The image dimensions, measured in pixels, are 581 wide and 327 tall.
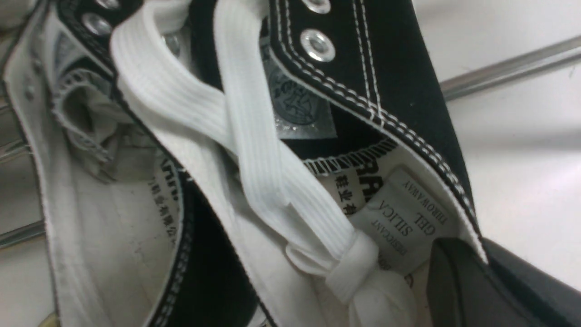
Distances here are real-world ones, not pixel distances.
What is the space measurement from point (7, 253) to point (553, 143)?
0.418 meters

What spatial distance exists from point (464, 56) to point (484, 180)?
0.252ft

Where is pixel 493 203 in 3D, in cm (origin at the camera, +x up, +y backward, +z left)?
(-1.8, -22.9, -10.7)

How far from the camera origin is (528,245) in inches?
8.62

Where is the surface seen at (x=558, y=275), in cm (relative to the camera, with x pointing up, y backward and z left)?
(-5.4, -21.2, -13.3)

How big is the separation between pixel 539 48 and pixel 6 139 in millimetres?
415

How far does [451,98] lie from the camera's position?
0.247 m

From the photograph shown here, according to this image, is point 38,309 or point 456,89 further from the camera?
point 38,309

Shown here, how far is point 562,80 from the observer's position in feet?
0.747

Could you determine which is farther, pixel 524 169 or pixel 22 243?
pixel 22 243

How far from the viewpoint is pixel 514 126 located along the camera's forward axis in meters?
0.232

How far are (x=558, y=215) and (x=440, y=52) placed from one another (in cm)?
11.4

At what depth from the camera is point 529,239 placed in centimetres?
21.9

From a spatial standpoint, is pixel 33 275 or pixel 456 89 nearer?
pixel 456 89

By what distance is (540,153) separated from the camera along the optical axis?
225mm

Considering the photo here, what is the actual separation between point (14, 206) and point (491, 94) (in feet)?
1.263

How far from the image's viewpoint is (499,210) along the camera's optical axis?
227 millimetres

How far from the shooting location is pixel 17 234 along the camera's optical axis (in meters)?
0.350

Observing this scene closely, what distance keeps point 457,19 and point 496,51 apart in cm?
3.1

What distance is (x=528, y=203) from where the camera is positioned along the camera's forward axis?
222 millimetres

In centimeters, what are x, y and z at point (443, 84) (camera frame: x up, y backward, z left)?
(5.2, -25.0, -8.7)
